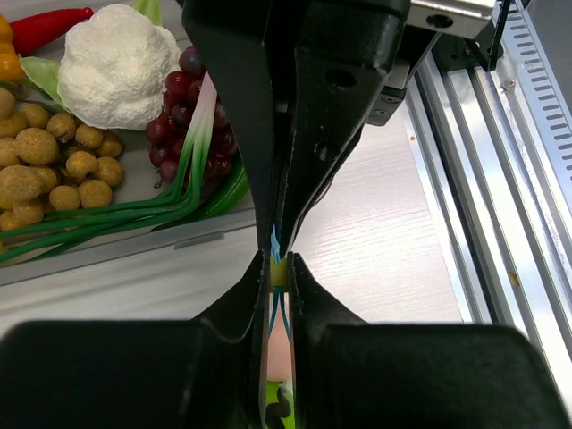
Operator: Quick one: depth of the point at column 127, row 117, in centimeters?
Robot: 29.3 cm.
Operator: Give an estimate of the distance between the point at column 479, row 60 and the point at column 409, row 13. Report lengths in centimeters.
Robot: 34.7 cm.
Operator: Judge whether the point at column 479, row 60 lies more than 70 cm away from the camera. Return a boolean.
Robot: False
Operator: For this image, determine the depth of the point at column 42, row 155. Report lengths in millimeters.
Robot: 267 mm.
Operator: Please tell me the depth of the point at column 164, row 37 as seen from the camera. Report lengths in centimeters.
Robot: 30.3 cm.
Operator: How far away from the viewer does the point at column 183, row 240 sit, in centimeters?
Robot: 23.5 cm.
